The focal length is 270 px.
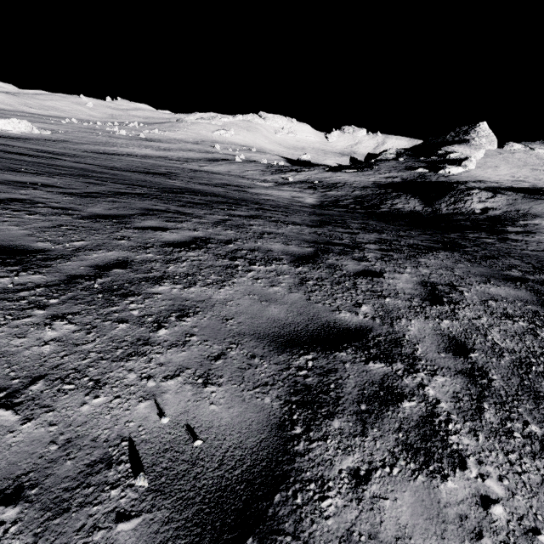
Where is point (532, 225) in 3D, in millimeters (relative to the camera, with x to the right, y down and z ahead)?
(17974, -3196, 18766)

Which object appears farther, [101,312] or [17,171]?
[17,171]

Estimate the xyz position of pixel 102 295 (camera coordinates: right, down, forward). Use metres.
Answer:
(-1.70, 0.23, 2.73)

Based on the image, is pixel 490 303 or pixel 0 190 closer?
pixel 490 303

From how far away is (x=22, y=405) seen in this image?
5.11ft

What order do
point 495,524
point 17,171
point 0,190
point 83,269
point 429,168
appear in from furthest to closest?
point 429,168
point 17,171
point 0,190
point 83,269
point 495,524

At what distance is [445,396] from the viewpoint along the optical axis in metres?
2.19

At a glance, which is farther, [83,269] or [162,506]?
[83,269]

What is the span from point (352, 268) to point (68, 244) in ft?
14.6

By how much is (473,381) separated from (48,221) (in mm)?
6331

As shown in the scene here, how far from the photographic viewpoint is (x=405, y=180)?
41.4 metres

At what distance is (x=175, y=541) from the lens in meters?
1.14

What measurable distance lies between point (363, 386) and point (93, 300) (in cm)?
260

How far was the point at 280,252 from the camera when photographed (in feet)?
16.9

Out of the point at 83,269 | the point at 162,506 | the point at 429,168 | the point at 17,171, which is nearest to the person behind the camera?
the point at 162,506

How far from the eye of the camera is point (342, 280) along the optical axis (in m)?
4.27

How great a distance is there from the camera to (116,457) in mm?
1394

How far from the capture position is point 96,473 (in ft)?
4.31

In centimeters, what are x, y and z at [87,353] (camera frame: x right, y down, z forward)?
(-136, 60, 201)

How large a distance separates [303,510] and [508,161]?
73.8 m

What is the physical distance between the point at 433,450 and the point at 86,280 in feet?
11.4

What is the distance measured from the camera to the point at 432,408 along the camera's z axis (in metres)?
2.04

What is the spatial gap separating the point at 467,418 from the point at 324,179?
4113 cm
